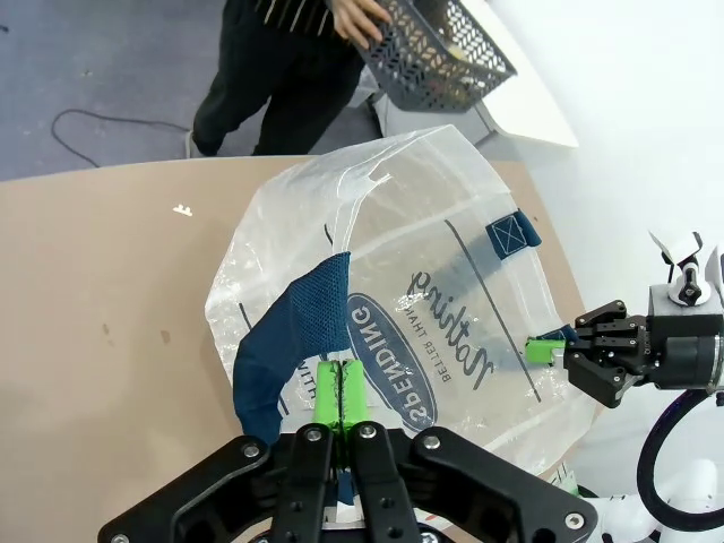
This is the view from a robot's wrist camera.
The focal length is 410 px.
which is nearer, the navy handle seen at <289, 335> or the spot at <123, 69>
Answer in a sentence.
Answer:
The navy handle seen at <289, 335> and the spot at <123, 69> differ in depth, and the closer of them is the navy handle seen at <289, 335>.
